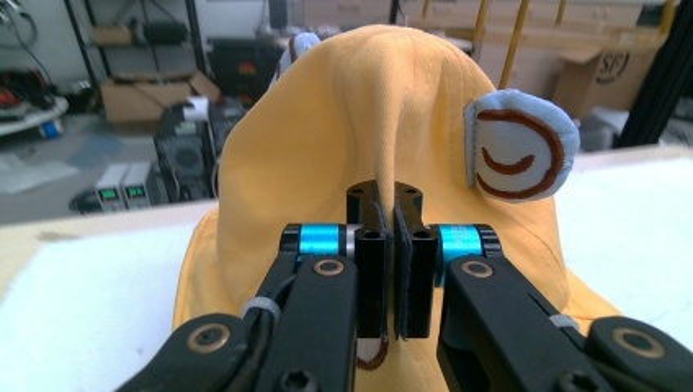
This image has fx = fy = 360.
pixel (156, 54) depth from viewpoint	103 in
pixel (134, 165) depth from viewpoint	59 in
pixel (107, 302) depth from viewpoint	10 in
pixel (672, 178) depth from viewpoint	18 in
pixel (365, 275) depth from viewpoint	3 in
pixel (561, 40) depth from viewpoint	106 in
